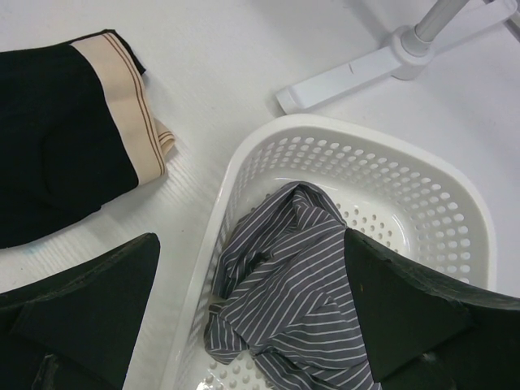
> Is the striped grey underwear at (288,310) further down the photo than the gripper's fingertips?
Yes.
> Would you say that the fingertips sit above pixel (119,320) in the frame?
Yes.
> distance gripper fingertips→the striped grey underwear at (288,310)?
About 11.2 cm from the striped grey underwear at (288,310).
